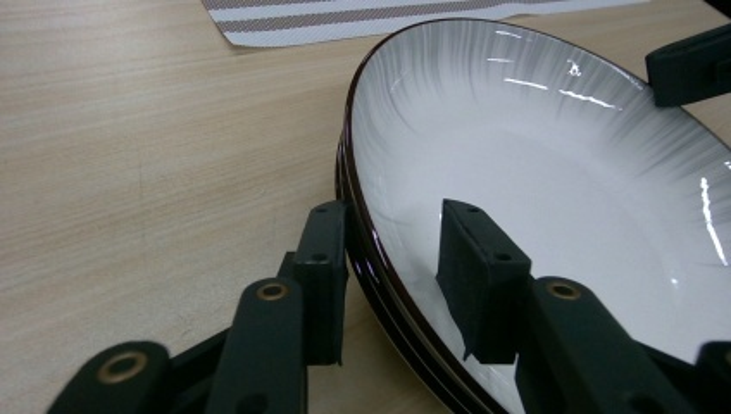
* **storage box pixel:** storage box not visible
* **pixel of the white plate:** x=535, y=173
